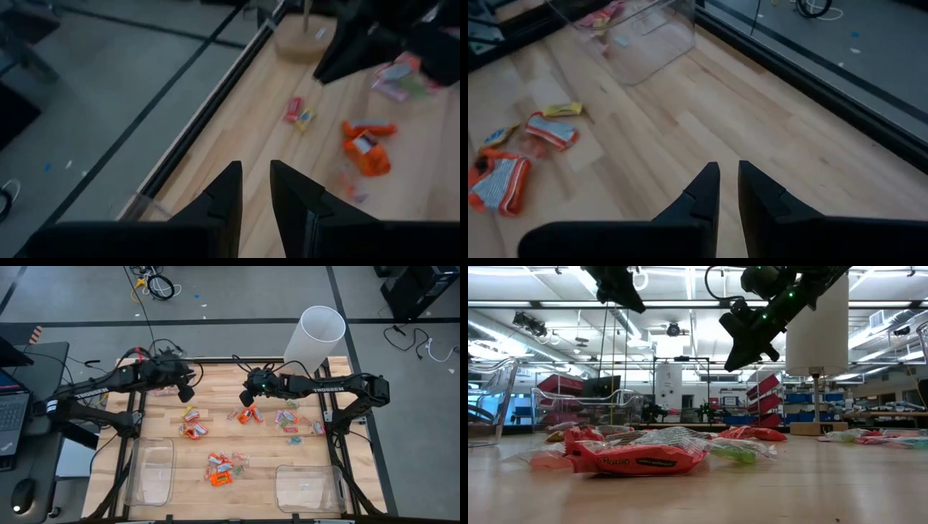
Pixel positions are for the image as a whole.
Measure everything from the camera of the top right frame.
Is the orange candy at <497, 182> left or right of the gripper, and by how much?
left: 23.7cm

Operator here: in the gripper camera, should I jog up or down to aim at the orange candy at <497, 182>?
down

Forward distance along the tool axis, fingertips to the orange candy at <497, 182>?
12.5cm

